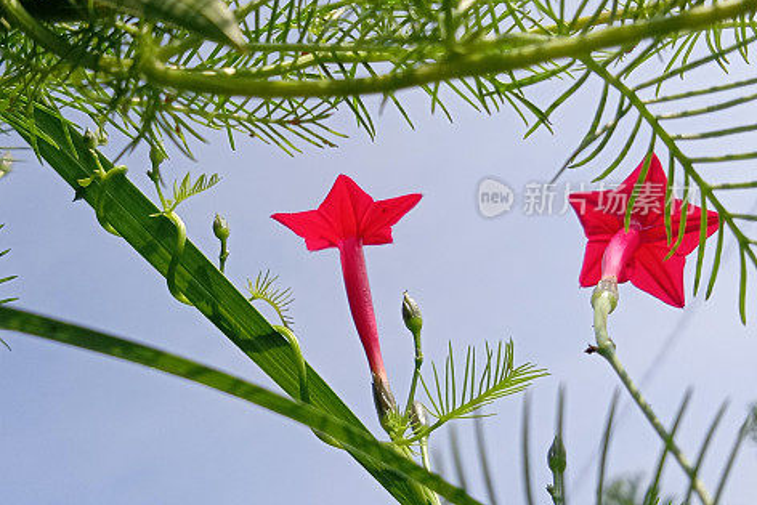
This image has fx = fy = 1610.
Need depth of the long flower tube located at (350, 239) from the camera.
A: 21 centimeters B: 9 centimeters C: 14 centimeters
A: 21 centimeters
